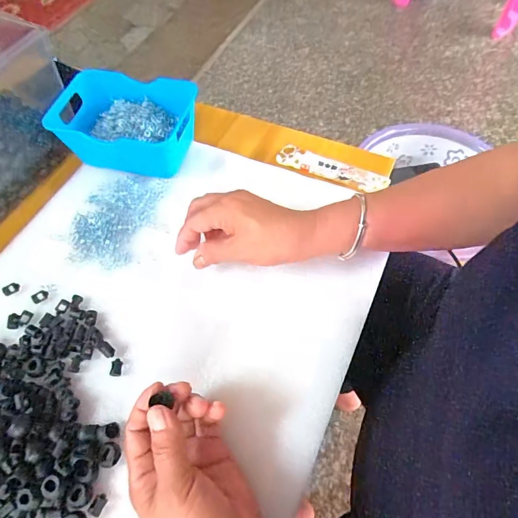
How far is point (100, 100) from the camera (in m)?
0.423
